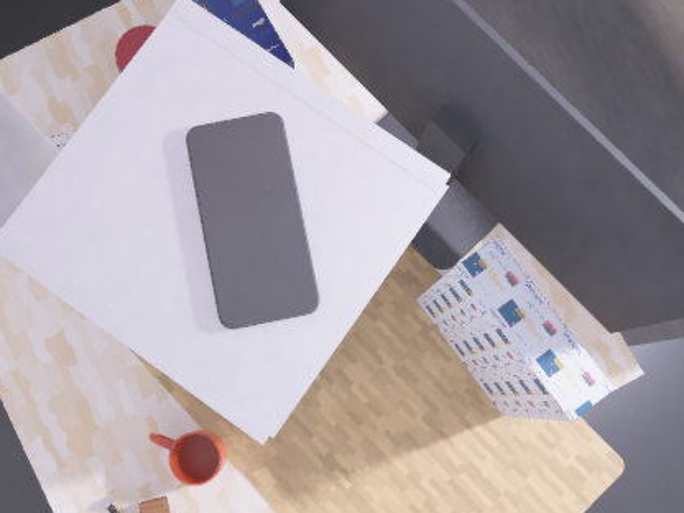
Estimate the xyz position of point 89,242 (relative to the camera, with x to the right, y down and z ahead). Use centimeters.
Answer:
(-18.3, -1.0, 64.0)

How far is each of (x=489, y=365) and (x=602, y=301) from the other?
153 mm

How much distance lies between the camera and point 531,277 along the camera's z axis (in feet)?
4.130

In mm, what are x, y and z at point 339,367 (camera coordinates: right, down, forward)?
(-4, 151, 1223)

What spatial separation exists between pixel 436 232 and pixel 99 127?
2.210ft

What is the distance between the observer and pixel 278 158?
648 millimetres

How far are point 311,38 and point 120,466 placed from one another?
65.7cm

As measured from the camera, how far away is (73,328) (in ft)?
3.992

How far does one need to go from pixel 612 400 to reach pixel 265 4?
1271 mm

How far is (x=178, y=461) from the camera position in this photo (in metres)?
1.177

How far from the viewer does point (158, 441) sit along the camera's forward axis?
1.127m

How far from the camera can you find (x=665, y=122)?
1192 millimetres

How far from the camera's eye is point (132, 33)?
1174mm

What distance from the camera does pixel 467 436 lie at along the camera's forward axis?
121.7 cm

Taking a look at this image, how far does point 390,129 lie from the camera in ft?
4.166

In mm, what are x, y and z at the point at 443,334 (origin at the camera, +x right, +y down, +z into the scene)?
(137, 106, 1231)

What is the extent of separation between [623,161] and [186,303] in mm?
402
